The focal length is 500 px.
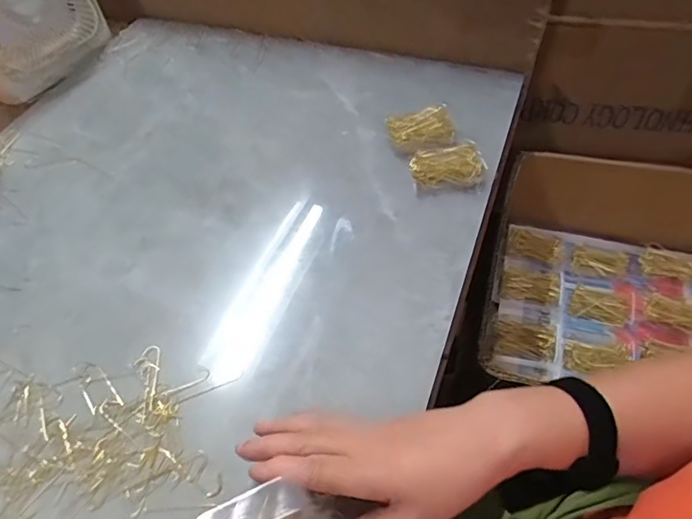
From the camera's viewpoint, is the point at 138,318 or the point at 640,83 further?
the point at 640,83

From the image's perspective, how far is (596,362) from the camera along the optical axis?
0.60 metres

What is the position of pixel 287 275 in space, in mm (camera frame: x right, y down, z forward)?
(-55, 15, 463)

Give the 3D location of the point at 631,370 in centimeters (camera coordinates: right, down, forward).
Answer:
(20.6, 8.0, 35.8)

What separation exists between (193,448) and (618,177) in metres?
0.58

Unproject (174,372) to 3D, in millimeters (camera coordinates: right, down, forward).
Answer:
(-142, 93, 411)

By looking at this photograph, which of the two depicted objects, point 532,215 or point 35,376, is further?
point 532,215

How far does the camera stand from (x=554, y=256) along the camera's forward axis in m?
0.69

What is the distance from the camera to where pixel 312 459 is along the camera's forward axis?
31.4 cm

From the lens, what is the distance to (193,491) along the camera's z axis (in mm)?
356

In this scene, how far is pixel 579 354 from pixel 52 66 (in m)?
0.82

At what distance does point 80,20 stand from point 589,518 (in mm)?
905

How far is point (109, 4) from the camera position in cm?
81.6

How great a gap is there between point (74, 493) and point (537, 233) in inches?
24.72

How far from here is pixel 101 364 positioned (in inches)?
16.65

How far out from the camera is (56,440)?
38.4 centimetres

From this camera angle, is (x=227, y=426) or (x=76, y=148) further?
(x=76, y=148)

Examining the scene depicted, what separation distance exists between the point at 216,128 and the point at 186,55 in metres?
0.19

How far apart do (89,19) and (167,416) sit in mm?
663

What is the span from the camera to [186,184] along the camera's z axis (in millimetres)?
558

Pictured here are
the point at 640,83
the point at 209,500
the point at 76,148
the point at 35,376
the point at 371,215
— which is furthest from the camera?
the point at 640,83

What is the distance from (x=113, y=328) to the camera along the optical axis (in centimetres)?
44.4

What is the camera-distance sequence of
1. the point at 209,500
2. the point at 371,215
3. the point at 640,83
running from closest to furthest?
1. the point at 209,500
2. the point at 371,215
3. the point at 640,83
